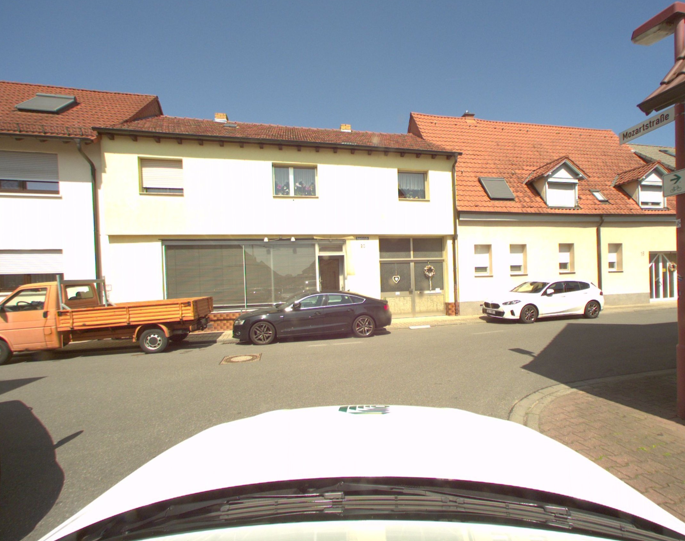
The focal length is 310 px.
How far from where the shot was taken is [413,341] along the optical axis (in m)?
7.67

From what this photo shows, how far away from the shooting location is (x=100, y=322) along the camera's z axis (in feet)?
25.7

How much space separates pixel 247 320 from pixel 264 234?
12.7 feet

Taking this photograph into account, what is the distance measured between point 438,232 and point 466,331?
4.75 m

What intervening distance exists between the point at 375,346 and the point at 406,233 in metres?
6.17

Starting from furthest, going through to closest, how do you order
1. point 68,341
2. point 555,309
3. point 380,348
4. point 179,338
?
1. point 555,309
2. point 179,338
3. point 68,341
4. point 380,348

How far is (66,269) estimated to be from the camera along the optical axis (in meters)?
10.4

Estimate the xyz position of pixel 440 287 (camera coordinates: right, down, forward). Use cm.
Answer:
(415, 70, 1286)

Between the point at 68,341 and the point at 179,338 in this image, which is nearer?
the point at 68,341

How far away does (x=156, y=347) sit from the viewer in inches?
317

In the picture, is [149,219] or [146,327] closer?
[146,327]

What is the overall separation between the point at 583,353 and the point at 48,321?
1182cm

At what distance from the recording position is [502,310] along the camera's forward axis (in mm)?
10342

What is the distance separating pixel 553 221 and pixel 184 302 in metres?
14.6

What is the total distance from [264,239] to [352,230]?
3211mm

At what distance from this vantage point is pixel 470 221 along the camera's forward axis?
41.8ft

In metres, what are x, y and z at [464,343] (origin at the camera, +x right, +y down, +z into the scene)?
(2.97, 1.73, 7.24)

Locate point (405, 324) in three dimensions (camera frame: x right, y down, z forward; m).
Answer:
(2.34, 1.94, 11.14)

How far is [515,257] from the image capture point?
13.3 m

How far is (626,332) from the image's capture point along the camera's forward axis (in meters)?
7.51

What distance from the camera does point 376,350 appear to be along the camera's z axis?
6.75 m

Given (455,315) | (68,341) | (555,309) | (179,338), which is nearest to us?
(68,341)

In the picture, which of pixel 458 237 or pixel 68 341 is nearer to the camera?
pixel 68 341
